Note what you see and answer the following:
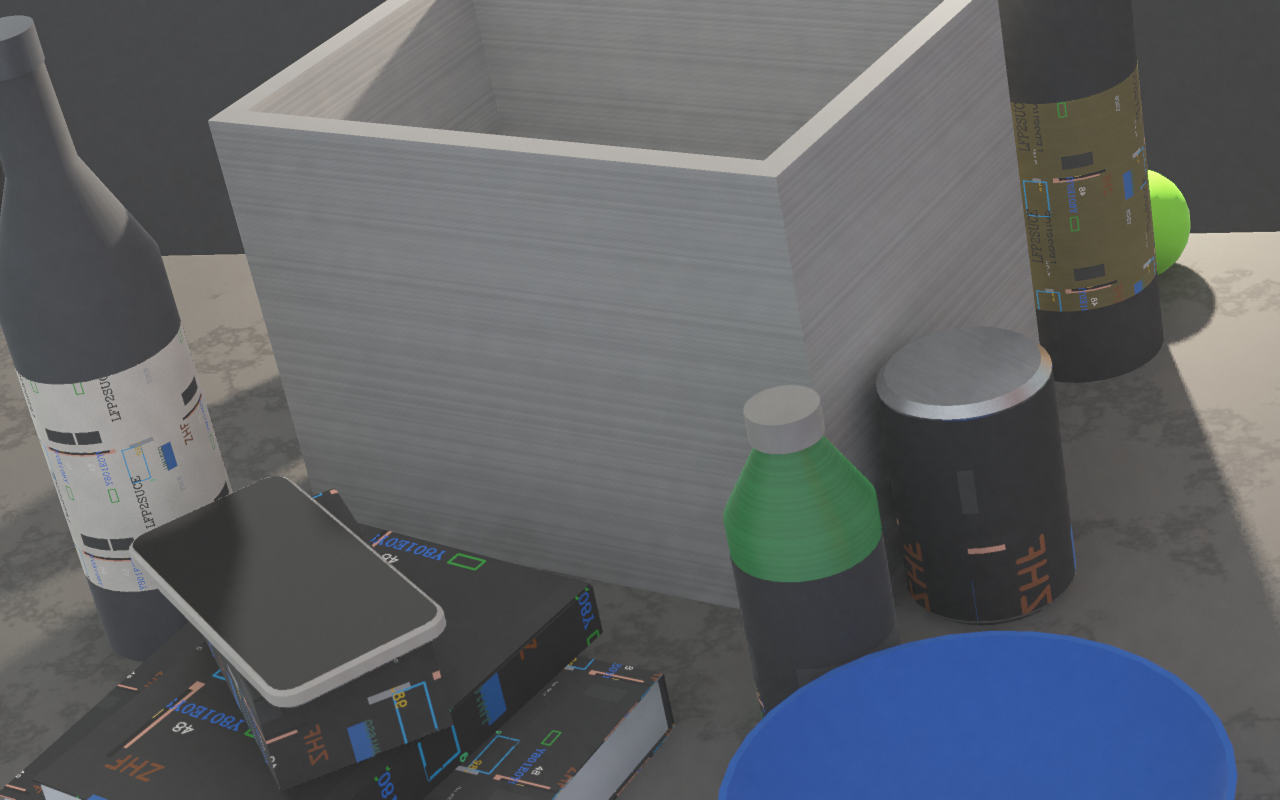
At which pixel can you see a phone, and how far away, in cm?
(286,591), 105.8 cm

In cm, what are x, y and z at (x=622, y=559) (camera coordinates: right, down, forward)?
(-0.8, 7.3, 120.9)

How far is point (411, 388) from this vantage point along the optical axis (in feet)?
4.025

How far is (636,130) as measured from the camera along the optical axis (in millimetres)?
1326

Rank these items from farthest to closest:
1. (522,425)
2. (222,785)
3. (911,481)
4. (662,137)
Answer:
(662,137) > (522,425) > (911,481) > (222,785)

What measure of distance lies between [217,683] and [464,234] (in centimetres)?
22.0

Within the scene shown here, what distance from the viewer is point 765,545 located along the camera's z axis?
3.367ft

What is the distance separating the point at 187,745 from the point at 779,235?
0.315m

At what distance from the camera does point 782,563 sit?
3.369 feet

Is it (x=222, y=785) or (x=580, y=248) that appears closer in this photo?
(x=222, y=785)

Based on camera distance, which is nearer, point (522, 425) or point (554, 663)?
point (554, 663)

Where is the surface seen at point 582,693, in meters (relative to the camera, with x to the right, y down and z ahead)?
(-0.024, 0.121, 1.099)

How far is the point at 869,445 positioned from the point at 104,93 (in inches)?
121.92

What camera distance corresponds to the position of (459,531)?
4.136ft

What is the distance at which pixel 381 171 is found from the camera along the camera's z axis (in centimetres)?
116.4

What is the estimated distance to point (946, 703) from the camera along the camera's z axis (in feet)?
3.444

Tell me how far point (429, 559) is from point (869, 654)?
21.7 centimetres

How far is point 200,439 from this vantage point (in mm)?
1202
